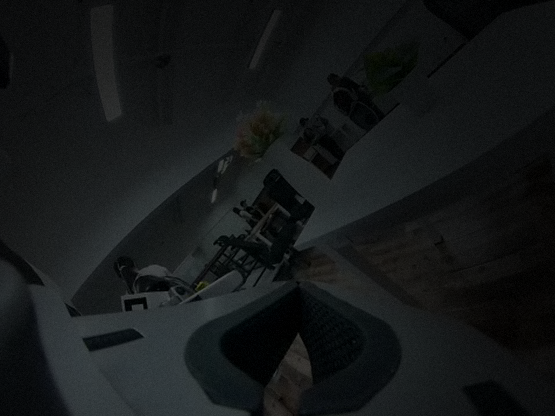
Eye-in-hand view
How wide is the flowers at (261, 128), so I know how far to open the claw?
15.1 cm.
